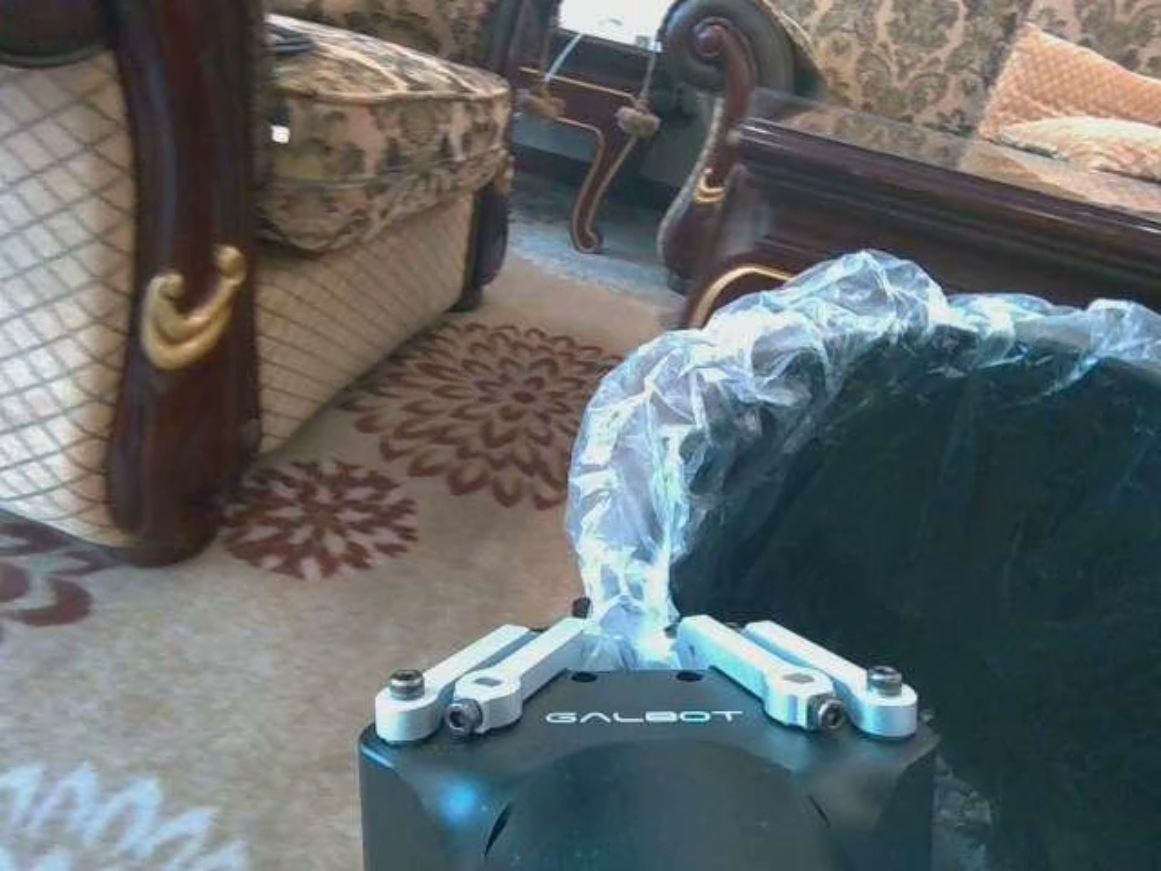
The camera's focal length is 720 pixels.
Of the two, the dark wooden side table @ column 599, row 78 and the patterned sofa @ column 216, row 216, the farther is the dark wooden side table.
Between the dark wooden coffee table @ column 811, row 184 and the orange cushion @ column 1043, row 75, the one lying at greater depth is the orange cushion.
